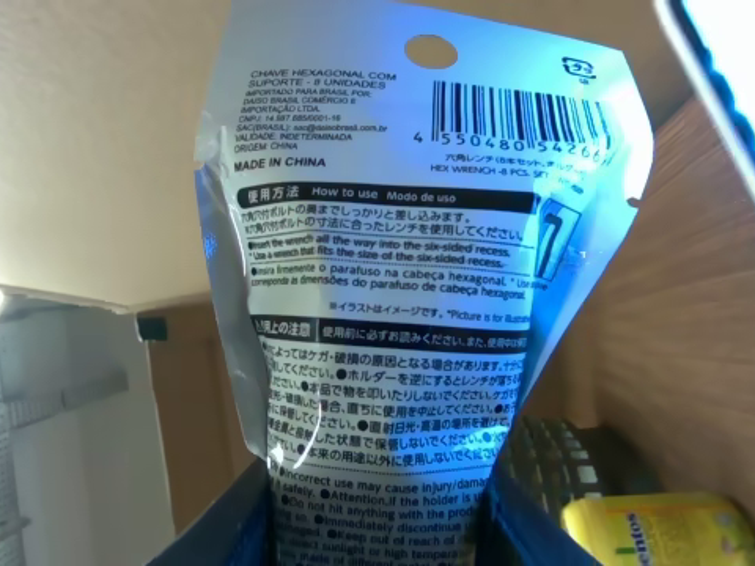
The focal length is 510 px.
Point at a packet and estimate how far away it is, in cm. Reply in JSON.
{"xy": [416, 189], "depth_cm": 7.7}
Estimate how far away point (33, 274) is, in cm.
64.7
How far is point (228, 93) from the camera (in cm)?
8.4
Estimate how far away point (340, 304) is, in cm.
7.6
